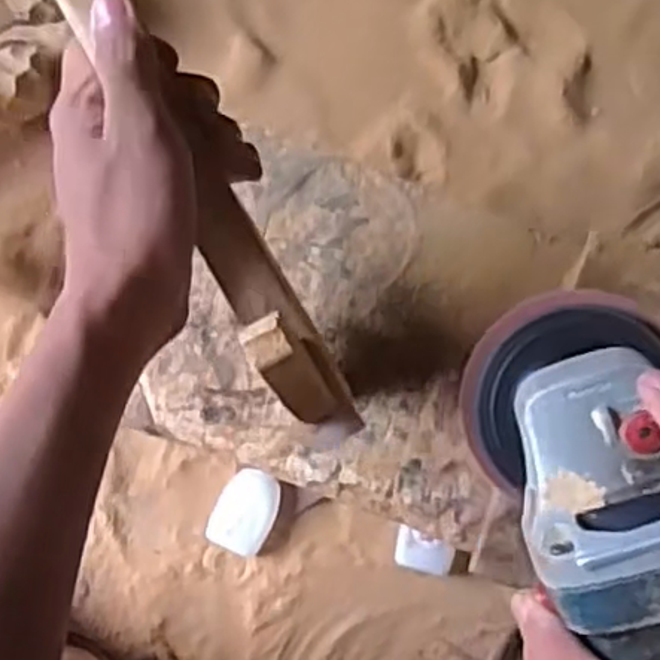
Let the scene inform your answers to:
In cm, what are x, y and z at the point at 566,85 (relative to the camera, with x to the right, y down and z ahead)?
(19.9, -20.5, 82.9)

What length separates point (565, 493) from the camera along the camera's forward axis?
33.1 cm

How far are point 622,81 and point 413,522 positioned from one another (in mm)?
445

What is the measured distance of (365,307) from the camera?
0.625m

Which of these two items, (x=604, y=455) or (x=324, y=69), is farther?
(x=324, y=69)

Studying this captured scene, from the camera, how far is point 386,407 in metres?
0.610

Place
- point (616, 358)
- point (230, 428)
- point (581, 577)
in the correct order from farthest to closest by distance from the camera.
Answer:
point (230, 428) > point (616, 358) > point (581, 577)

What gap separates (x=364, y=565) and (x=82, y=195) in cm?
43.6

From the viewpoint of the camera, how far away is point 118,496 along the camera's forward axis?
74.6 centimetres

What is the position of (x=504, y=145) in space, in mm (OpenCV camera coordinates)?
(146, -154, 823)

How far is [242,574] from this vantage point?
73.3cm

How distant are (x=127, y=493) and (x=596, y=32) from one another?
547mm

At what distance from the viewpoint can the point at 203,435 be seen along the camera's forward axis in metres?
0.601

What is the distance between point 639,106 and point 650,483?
57.5 cm

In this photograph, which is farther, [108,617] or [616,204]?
[616,204]

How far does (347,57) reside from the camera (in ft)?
2.717

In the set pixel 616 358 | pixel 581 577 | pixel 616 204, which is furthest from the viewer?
pixel 616 204

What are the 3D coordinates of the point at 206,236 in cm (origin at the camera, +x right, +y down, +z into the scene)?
(-5.3, -4.0, 41.5)

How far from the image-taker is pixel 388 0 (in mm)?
840

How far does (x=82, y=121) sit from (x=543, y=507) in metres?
0.236

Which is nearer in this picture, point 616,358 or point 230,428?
point 616,358

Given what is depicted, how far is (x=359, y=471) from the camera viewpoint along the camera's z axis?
59.9 centimetres

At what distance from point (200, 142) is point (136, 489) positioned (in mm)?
400
